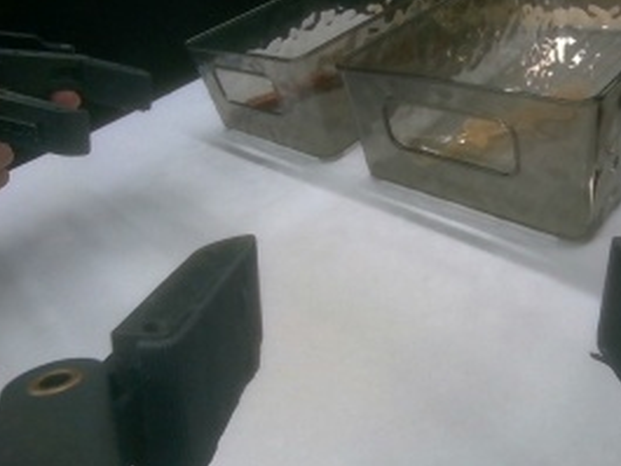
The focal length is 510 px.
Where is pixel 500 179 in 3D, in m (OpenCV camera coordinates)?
(0.094, -0.027, 0.241)

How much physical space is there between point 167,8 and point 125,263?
0.406 metres

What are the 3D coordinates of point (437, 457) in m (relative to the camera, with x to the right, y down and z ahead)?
(0.045, 0.080, 0.177)

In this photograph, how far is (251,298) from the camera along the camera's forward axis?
9.2cm

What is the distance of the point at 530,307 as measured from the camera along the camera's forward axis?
213mm

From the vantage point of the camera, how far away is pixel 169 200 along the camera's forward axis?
38.7cm

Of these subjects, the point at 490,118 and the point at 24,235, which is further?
the point at 24,235

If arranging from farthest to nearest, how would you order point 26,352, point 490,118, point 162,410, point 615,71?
point 615,71 > point 26,352 > point 490,118 > point 162,410

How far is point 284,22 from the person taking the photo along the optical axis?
1.540 feet

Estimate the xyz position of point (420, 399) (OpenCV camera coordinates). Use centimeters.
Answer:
(4.4, 6.6, 19.7)

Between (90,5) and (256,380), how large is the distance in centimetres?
53.9

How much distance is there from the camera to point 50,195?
452 millimetres

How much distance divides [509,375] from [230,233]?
19.6 centimetres

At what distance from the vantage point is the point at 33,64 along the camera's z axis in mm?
318

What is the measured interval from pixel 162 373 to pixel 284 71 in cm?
29.1

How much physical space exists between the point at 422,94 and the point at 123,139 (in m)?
0.345

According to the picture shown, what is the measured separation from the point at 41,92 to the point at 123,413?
311 millimetres

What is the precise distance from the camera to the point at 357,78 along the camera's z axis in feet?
0.914

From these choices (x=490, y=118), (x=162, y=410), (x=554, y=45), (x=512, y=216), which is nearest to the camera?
(x=162, y=410)

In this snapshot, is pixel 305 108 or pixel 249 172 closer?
pixel 305 108

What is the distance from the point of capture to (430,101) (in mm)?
247

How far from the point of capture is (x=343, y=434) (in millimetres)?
197

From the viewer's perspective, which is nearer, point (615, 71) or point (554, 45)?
point (615, 71)
